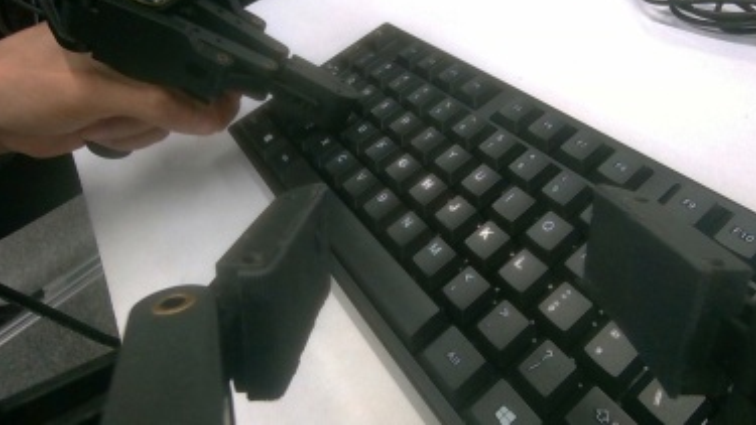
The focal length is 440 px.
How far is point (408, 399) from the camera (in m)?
0.159
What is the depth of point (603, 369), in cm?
13.1
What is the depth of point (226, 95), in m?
0.225
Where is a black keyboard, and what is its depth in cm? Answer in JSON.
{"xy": [462, 168], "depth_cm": 19.7}
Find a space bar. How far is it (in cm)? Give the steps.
Position in the image: (402, 303)
Endpoints: (362, 289), (394, 261)
Apparent size = sqrt((394 - 362)**2 + (289 - 261)**2) = 43 px
Physical size ~ 1.6 cm
Distance = focal length * physical size / apparent size = 440 * 1.6 / 43 = 16.4 cm
